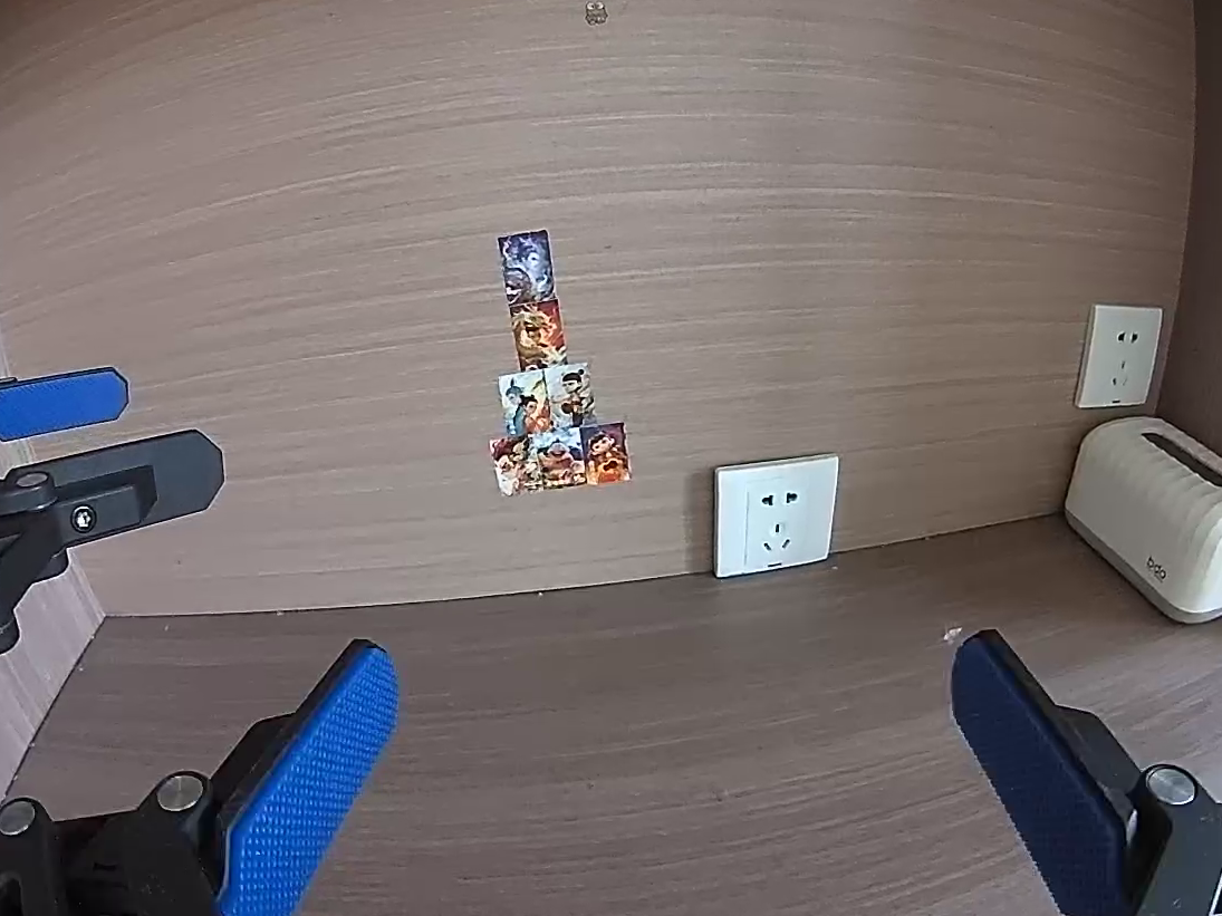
To slide the white case at (1155, 502) away from the centre of the photo, which side of it should I push, left or right? Answer in JSON.
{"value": "left"}
Would rotating the camera to the left push the white case at (1155, 502) further from the centre of view? Answer in JSON.
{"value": "yes"}
